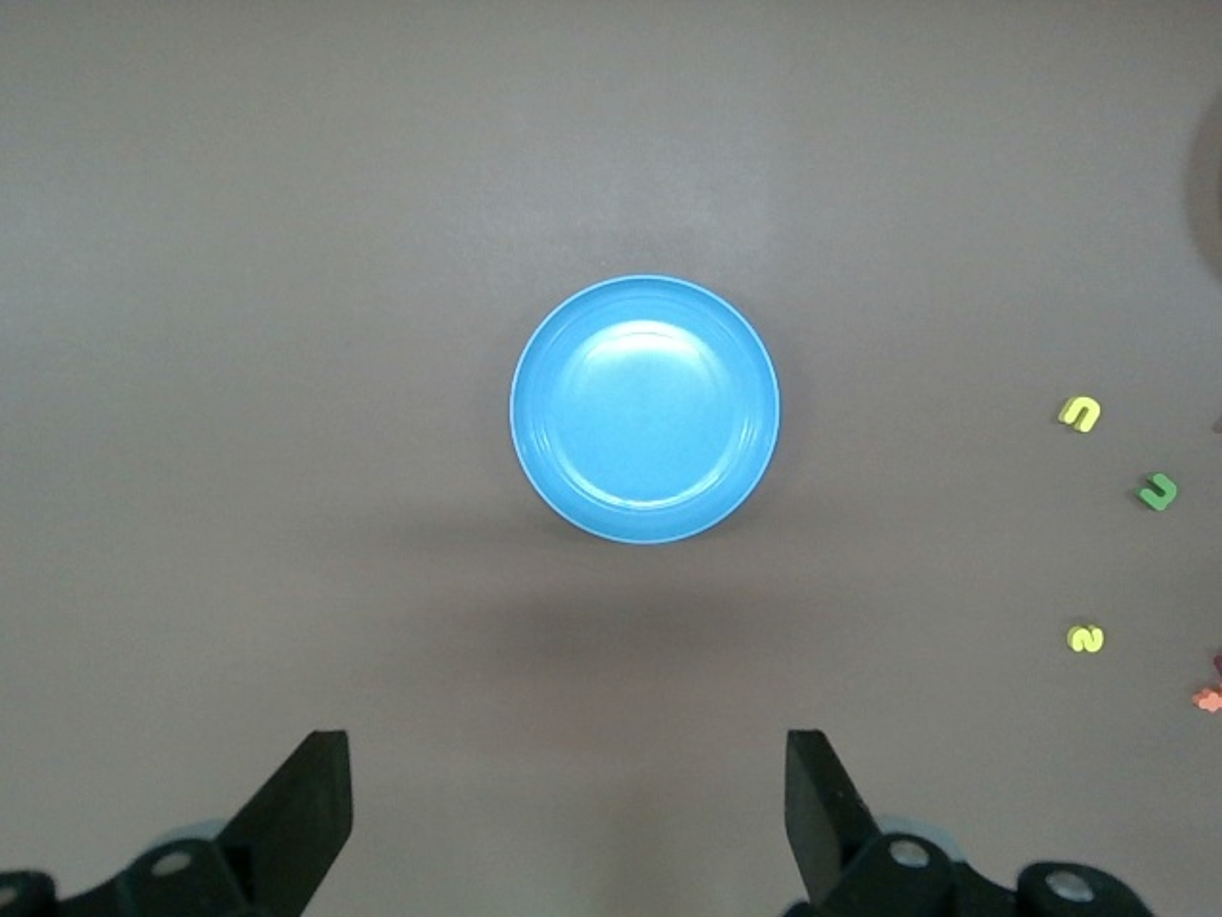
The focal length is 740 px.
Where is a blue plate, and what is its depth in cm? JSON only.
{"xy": [646, 396], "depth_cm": 55.9}
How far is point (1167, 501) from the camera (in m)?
0.57
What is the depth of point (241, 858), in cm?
11.2
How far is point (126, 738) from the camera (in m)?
0.61
